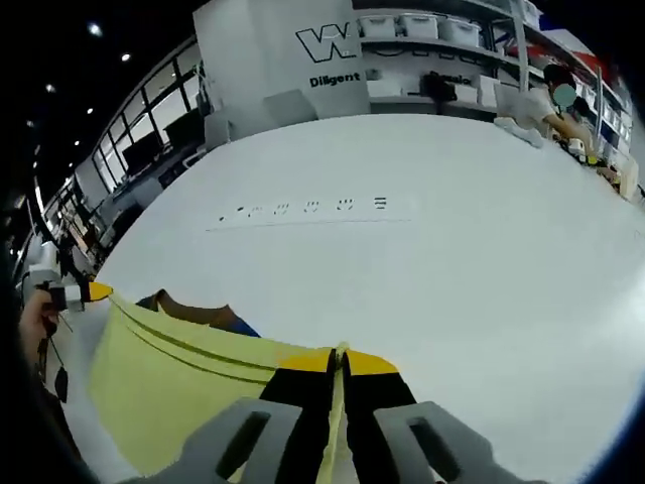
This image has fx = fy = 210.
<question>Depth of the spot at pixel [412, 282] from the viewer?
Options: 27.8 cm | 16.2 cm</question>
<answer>16.2 cm</answer>
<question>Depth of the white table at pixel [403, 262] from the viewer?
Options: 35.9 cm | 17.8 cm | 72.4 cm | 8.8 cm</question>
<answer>17.8 cm</answer>
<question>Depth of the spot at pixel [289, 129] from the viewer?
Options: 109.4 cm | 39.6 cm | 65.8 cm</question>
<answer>65.8 cm</answer>
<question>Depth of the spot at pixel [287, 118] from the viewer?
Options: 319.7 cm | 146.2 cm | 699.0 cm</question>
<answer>146.2 cm</answer>
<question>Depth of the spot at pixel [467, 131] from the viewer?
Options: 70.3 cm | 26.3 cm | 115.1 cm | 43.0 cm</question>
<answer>43.0 cm</answer>
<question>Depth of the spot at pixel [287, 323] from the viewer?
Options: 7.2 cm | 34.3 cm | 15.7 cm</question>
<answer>15.7 cm</answer>
